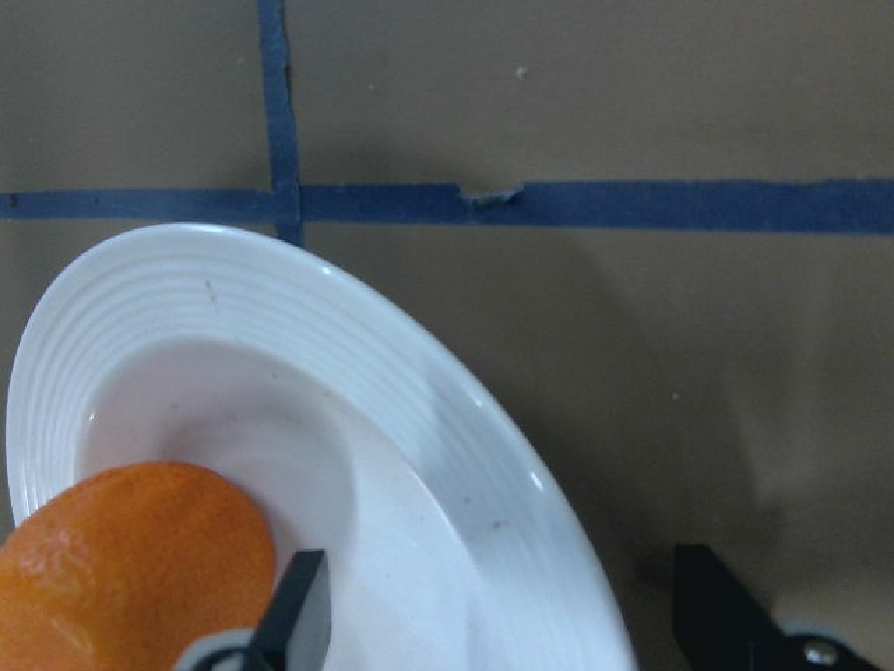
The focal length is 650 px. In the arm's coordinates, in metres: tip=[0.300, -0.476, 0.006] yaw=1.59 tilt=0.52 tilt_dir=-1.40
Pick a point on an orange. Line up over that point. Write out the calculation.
Orange: pixel (150, 558)
Spot straight below the gripper: (517, 547)
Offset right in the image ~ -0.082 m
Offset up in the image ~ 0.001 m
Image right, in the arm's axes = (cos(yaw), sin(yaw)) = (cos(1.59), sin(1.59)) = (-0.019, 1.000)
Image up, in the arm's axes = (-sin(yaw), cos(yaw)) = (-1.000, -0.019)
Move = offset right * image right + offset up * image up = -0.082 * (-0.019, 1.000) + 0.001 * (-1.000, -0.019) = (0.001, -0.082) m
Goal = tip + move = (0.300, -0.476) + (0.001, -0.082) = (0.301, -0.558) m
Length of the move = sqrt(0.001**2 + (-0.082)**2) = 0.082 m
Lined up before moving (within 0.02 m)? 0.082 >= 0.02, so no
